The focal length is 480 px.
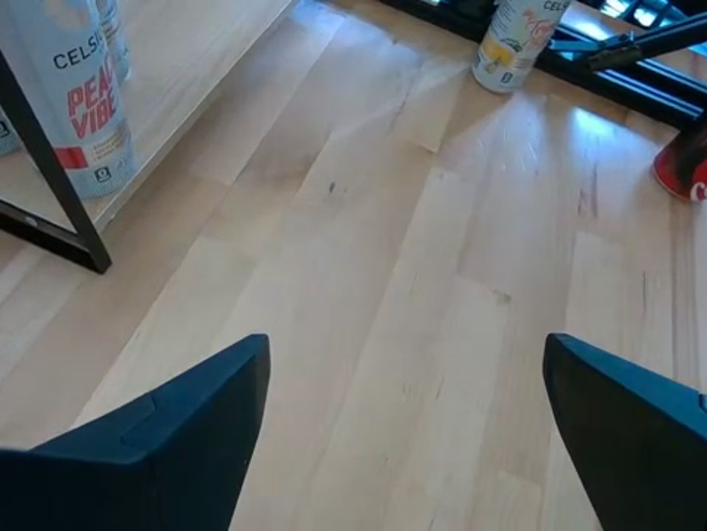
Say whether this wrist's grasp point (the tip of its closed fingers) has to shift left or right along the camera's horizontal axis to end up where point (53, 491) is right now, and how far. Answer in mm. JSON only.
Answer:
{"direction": "left", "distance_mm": 38}

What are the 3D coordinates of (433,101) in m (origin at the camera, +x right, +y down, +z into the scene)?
(0.079, -0.162, 0.470)

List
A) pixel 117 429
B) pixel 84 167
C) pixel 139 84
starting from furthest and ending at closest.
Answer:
1. pixel 139 84
2. pixel 84 167
3. pixel 117 429

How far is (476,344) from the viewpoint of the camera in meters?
0.346

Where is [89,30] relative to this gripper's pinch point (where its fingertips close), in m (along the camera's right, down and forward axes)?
(-0.130, -0.126, 0.106)

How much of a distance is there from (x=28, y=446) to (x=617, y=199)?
0.501m

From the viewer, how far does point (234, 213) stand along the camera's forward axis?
0.361 m

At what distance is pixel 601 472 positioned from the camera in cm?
8.3

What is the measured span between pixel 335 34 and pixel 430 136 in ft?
0.507

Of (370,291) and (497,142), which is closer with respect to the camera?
(370,291)

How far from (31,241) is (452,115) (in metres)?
0.368

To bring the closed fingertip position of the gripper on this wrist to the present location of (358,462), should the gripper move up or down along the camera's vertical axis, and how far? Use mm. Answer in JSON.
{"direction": "down", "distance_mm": 100}

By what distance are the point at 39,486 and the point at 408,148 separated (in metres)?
0.416

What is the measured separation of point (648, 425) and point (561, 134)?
1.550ft

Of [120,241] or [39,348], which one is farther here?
[120,241]

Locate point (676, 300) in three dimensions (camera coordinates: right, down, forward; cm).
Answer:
(28.0, 3.0, 40.6)

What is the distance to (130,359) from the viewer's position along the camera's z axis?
0.964ft

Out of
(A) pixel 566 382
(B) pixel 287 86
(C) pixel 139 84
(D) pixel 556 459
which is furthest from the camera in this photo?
(B) pixel 287 86

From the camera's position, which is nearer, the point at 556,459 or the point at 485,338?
the point at 556,459

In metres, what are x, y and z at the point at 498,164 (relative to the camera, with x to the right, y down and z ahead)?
(0.135, -0.094, 0.444)

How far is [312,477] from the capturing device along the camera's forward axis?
0.921 ft

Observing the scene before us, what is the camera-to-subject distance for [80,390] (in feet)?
0.916

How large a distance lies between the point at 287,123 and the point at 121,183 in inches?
6.56

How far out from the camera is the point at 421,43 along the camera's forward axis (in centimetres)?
51.2

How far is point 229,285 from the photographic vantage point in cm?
33.1

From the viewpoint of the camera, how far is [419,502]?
11.23 inches

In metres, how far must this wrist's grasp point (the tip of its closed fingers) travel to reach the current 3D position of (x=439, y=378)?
0.231
